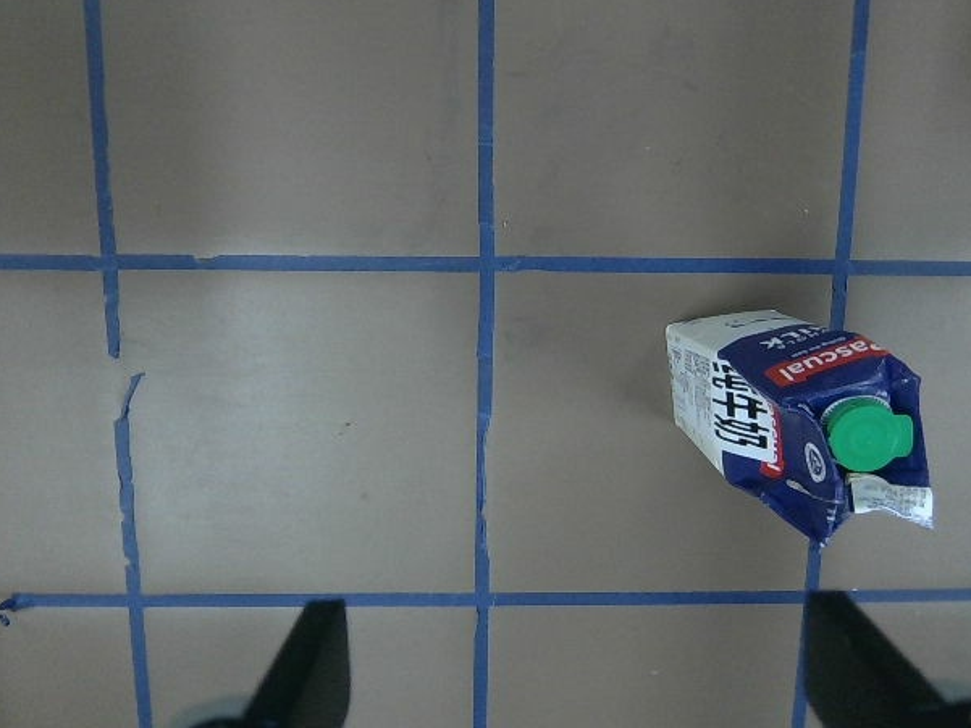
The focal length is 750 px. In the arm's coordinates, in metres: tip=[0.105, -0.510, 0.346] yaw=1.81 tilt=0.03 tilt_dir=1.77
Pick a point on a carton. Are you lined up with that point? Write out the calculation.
Carton: pixel (790, 405)
Where the gripper would land: (518, 369)
Gap right in the picture ≈ 0.112 m
Gap up in the picture ≈ 0.009 m, after correcting for the viewing angle (in raw pixels, the point is below the landing spot)
Picture right, in the arm's axes = (cos(yaw), sin(yaw)) = (cos(1.81), sin(1.81)) = (-0.237, 0.972)
Picture up, in the arm's axes = (-sin(yaw), cos(yaw)) = (-0.972, -0.237)
Move = gap right · picture right + gap up · picture up = 0.112 · (-0.237, 0.972) + 0.009 · (-0.972, -0.237) = (-0.035, 0.107) m
Target = tip + move = (0.105, -0.510) + (-0.035, 0.107) = (0.070, -0.403) m
Length of the move = √((-0.035)² + 0.107²) = 0.113 m
Lined up (within 0.02 m)? 0.113 ≥ 0.02, so no
